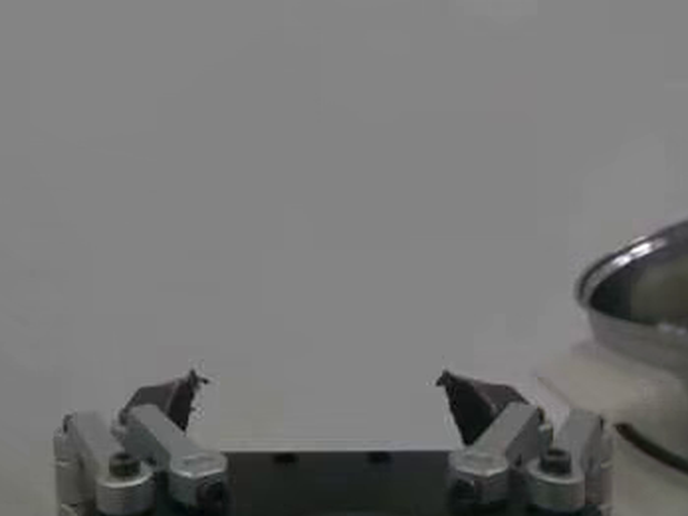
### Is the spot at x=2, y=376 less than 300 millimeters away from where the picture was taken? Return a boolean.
false

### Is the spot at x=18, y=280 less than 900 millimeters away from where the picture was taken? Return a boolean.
true

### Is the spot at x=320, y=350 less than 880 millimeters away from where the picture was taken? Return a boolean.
true

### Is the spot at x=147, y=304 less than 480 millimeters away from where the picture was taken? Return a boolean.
false

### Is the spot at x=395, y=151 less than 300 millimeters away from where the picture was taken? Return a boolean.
false

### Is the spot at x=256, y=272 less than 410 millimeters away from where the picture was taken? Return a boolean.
false

